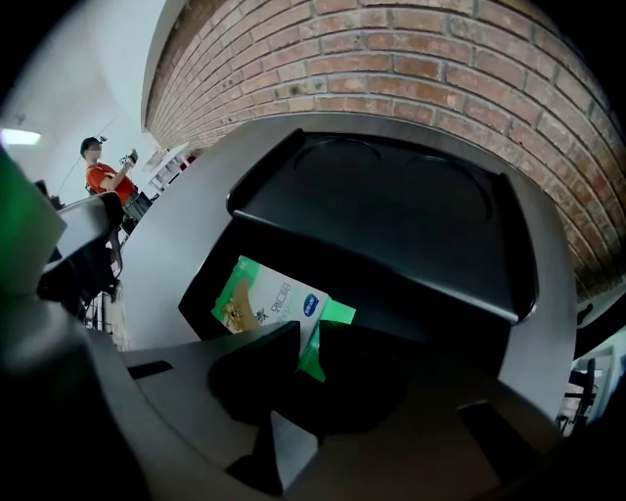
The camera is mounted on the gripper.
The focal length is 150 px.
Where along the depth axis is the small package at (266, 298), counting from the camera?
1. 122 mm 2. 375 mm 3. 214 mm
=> 1
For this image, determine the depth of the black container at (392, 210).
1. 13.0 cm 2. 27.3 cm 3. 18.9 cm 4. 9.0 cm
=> 4
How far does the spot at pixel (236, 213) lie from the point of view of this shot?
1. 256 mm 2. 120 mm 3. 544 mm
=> 2
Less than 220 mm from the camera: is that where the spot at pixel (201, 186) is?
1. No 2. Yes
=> 1
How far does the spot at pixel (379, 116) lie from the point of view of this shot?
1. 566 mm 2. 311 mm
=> 2
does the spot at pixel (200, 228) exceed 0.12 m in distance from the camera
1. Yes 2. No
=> 1
